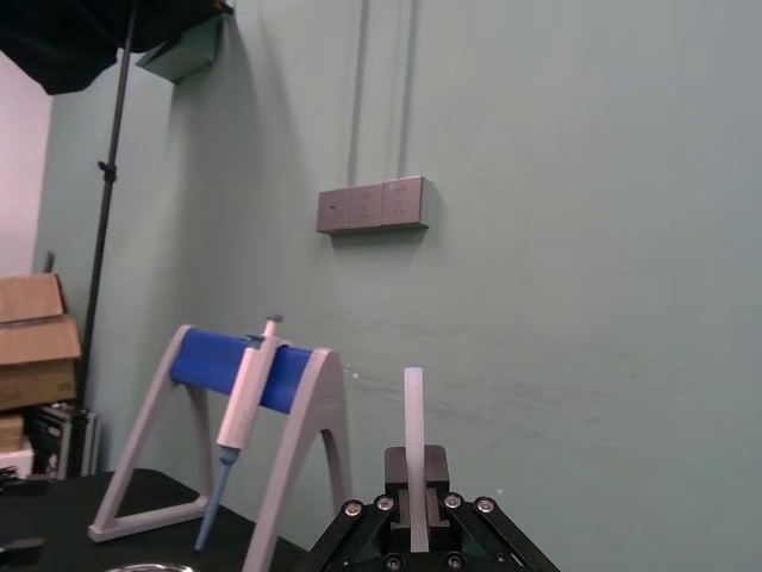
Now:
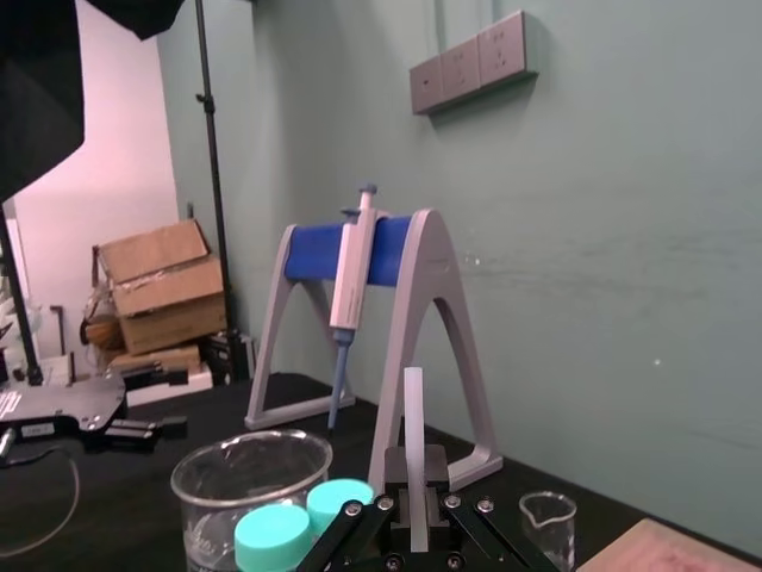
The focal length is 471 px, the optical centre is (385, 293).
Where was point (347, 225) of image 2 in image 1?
[249, 349]
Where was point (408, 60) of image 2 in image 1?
[319, 184]
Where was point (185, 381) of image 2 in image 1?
[42, 493]
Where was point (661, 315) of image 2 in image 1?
[506, 450]
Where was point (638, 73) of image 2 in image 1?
[504, 249]
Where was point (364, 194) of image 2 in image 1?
[270, 322]
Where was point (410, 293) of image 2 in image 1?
[301, 425]
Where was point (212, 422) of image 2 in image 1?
[46, 530]
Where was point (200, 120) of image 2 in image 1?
[88, 173]
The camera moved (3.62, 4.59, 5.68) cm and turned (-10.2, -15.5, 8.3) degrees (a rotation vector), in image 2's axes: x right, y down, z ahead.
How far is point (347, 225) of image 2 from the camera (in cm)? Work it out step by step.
Same point in image 1: (249, 349)
Lens distortion: small
Without the rotation = (249, 349) rotated by (10.2, 15.5, -8.3) degrees = (383, 273)
Disparity in y = 273 - 225 = 48 px
Pixels from centre = 273 - 293 = -20 px
Depth = (focal length × move down - pixels from centre × move ahead) / disparity = (471 × 4.59 - (-20) × 5.68) / 48 = (2161.89 - (-113.6)) / 48 = 2275.49 / 48 = 47.4 cm
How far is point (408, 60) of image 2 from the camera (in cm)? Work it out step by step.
Same point in image 1: (319, 184)
Lens distortion: small
Without the rotation = (319, 184) rotated by (10.2, 15.5, -8.3) degrees = (425, 94)
Disparity in y = 94 - 60 = 34 px
Pixels from centre = 94 - 293 = -199 px
Depth = (focal length × move down - pixels from centre × move ahead) / disparity = (471 × 4.59 - (-199) × 5.68) / 34 = (2161.89 - (-1130.32)) / 34 = 3292.21 / 34 = 96.8 cm
